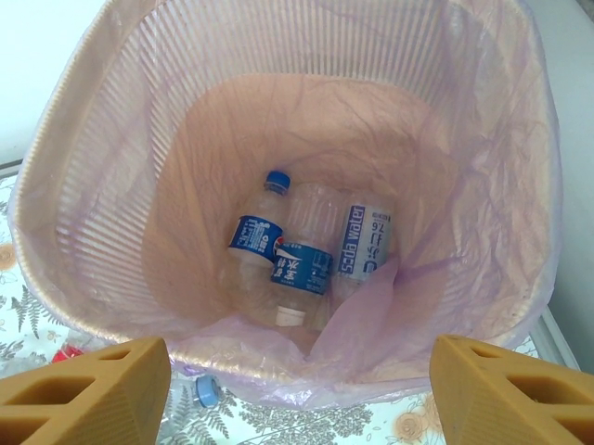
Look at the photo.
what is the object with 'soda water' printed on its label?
it's a plastic drink bottle.
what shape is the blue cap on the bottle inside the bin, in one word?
round
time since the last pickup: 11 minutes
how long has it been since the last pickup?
it's been 11 minutes since the last pickup.
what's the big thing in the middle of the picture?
it's a bin lined with a thin plastic bag.
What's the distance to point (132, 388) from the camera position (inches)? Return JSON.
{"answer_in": 3.0}
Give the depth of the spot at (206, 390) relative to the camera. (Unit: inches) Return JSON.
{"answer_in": 15.1}
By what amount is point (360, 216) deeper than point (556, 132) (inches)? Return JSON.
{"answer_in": 9.4}
